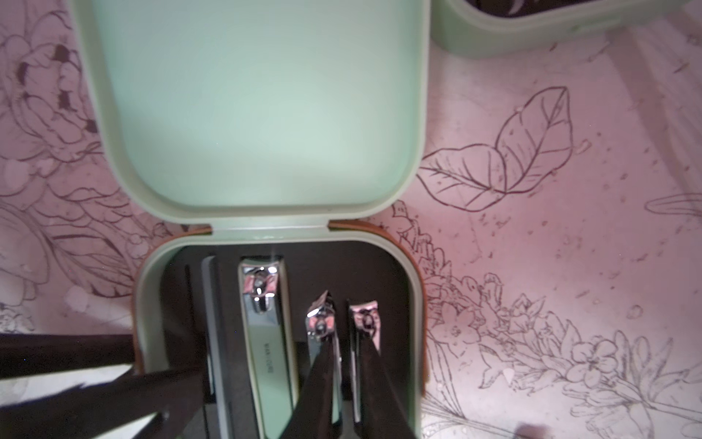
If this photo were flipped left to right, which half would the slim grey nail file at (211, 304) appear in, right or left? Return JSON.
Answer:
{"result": "right"}
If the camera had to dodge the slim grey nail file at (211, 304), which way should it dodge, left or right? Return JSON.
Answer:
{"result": "right"}
